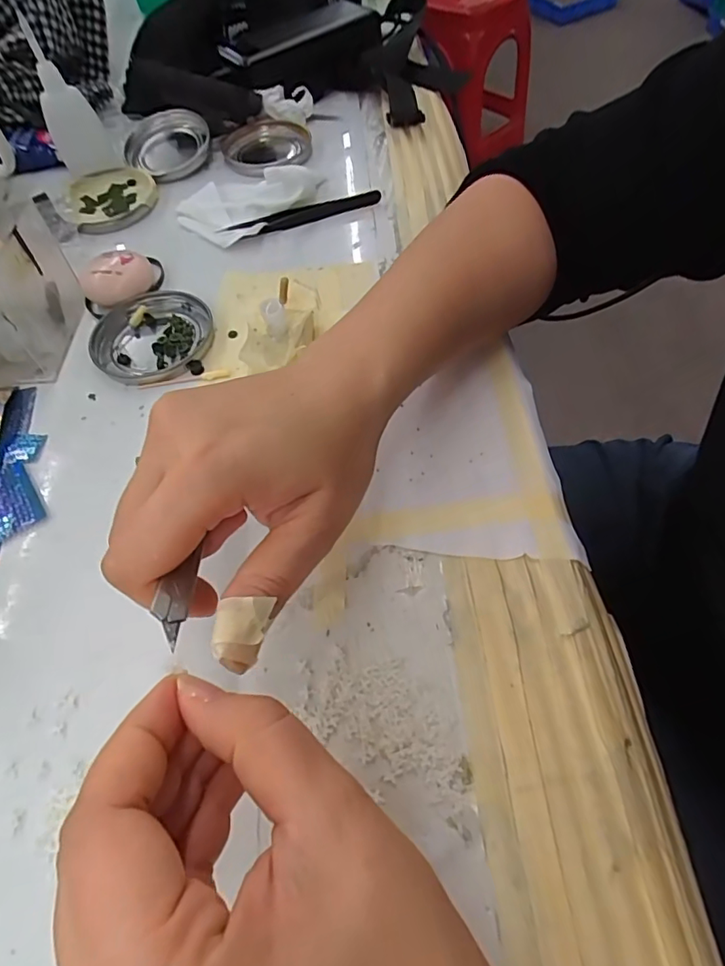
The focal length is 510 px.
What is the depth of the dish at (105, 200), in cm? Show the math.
Endpoints: (64, 213), (158, 189)
Actual size ≈ 8.2 cm
Size in the image = √((158 - 64)² + (213 - 189)²) = 97 px
Depth = focal length · actual size / size in the image = 510 · 8.2 / 97 = 43.1 cm
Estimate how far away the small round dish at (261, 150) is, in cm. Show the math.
Endpoints: (224, 159), (310, 133)
Actual size ≈ 8.1 cm
Size in the image = √((310 - 224)² + (159 - 133)²) = 90 px
Depth = focal length · actual size / size in the image = 510 · 8.1 / 90 = 45.9 cm
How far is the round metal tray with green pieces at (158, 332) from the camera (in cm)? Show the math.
Endpoints: (89, 338), (213, 338)
Actual size ≈ 8.3 cm
Size in the image = 213 - 89 = 124 px
Depth = focal length · actual size / size in the image = 510 · 8.3 / 124 = 34.1 cm
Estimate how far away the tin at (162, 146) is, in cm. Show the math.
Endpoints: (124, 147), (210, 147)
Actual size ≈ 7.8 cm
Size in the image = 210 - 124 = 86 px
Depth = focal length · actual size / size in the image = 510 · 7.8 / 86 = 46.3 cm
